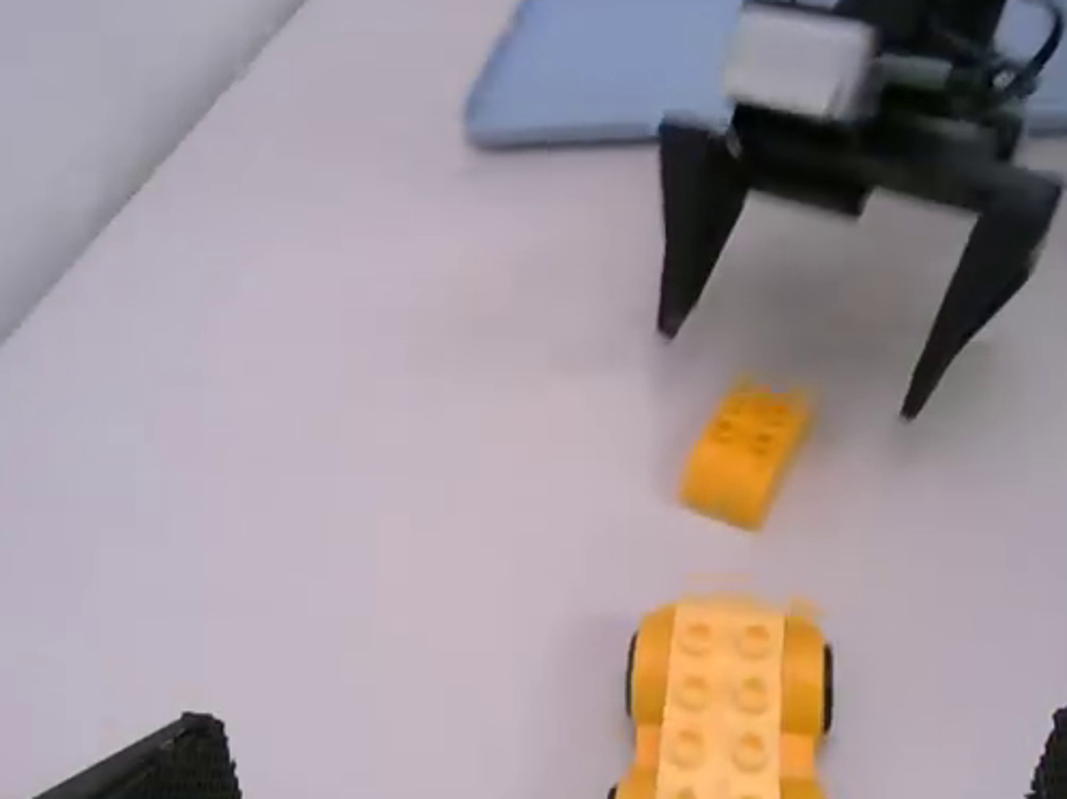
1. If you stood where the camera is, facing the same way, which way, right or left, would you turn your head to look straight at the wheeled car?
right
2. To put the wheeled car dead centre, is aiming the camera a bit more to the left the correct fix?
no
